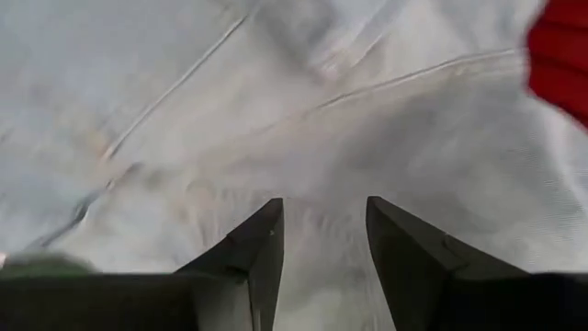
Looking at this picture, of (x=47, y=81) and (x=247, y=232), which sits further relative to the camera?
(x=47, y=81)

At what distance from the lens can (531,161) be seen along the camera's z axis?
163mm

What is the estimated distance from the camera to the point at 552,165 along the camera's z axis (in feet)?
0.52

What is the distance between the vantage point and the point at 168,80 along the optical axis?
0.542 ft

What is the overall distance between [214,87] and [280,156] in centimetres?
6.5

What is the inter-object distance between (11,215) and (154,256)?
0.337ft

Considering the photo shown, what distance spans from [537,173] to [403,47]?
101 millimetres

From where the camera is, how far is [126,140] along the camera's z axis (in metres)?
0.18

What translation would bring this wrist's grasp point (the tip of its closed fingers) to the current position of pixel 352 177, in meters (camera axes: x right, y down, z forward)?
(0.030, -0.011, 0.098)

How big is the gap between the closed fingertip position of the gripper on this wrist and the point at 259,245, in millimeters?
45

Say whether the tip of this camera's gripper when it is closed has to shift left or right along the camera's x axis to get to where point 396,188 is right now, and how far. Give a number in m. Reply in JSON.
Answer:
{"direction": "right", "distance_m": 0.058}

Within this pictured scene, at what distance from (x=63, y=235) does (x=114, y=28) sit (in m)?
0.16

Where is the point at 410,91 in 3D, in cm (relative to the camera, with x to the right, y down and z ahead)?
(7.1, -4.6, 18.1)

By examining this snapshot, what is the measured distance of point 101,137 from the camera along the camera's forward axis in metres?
0.17

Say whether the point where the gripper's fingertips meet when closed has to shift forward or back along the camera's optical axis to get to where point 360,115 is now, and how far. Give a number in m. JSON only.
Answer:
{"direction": "forward", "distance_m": 0.082}

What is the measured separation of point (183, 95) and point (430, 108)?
0.15 m

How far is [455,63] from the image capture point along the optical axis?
0.17 metres

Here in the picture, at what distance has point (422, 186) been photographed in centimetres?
19.0

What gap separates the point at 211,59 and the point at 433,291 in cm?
15.3

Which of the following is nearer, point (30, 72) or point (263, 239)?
point (263, 239)

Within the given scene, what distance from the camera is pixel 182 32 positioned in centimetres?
15.7

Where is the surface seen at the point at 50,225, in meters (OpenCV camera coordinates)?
(-0.167, 0.040, 0.201)

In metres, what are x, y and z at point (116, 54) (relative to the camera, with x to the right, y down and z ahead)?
(-0.094, -0.059, 0.156)

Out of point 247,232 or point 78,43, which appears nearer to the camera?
point 247,232

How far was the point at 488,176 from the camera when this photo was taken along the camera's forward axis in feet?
0.56
